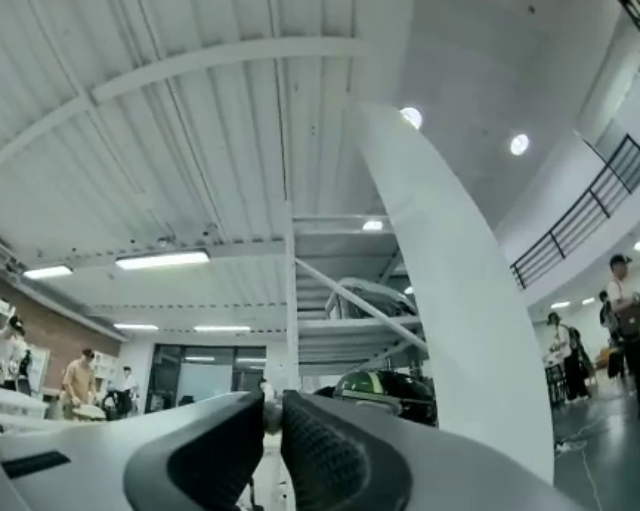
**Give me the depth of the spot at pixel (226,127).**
147.9cm.

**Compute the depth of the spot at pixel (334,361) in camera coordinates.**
148.0cm.

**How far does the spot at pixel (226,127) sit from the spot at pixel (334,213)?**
131.7cm.

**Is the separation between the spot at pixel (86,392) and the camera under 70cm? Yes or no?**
No.

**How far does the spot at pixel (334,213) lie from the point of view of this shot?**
237.1cm.

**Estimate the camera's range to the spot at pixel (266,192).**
204.0cm.

